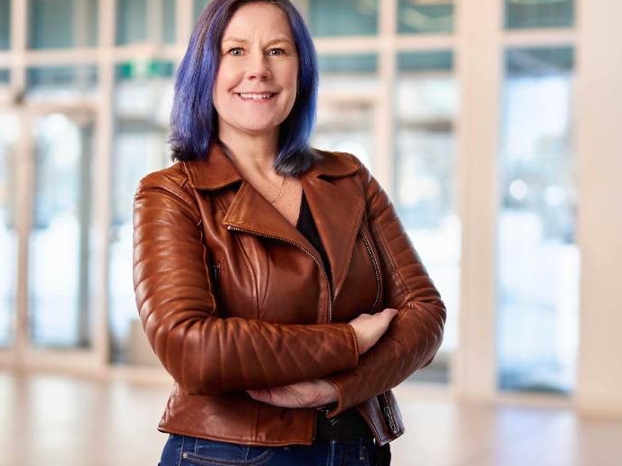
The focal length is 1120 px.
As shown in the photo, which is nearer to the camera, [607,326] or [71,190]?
[607,326]

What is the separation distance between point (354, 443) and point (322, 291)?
10.5 inches

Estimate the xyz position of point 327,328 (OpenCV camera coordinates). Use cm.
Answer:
(3, 16, 184)

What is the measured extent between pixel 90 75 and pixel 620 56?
5460 mm

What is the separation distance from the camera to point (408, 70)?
33.9ft

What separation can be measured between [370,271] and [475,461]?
563 cm

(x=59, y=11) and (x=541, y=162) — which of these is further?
(x=59, y=11)

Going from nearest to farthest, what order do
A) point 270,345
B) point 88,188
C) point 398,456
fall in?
point 270,345 → point 398,456 → point 88,188

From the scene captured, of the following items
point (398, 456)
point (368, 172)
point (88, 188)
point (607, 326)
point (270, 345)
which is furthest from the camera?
point (88, 188)

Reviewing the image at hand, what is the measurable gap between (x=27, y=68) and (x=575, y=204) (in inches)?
237

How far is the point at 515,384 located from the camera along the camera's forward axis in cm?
1003

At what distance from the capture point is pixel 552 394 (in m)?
9.86

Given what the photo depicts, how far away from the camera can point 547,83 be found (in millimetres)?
9919

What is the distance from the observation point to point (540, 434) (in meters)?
8.46

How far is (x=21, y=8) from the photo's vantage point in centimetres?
1204

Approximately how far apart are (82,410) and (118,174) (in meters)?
3.09

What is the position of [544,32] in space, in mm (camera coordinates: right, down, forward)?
(2060, -1771, 9813)

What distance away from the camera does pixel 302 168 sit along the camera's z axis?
6.69ft

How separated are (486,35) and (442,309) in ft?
26.9

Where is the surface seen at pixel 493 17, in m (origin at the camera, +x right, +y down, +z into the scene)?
(1.63, -1.93, 9.96)

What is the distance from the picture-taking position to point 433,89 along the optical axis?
10275 millimetres

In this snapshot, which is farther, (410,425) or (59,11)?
(59,11)

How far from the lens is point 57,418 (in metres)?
8.87
